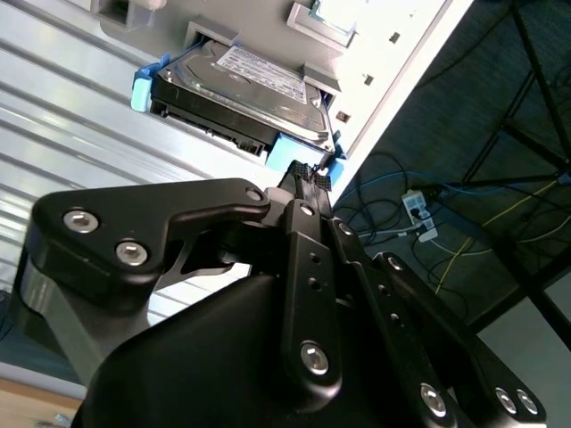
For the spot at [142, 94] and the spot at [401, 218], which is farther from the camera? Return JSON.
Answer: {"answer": "spot at [401, 218]"}
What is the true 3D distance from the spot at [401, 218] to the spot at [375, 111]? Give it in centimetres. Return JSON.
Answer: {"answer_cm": 109.6}
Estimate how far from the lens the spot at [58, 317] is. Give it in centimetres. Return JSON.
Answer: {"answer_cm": 7.1}
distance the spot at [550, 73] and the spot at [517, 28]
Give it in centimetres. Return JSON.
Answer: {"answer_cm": 20.0}
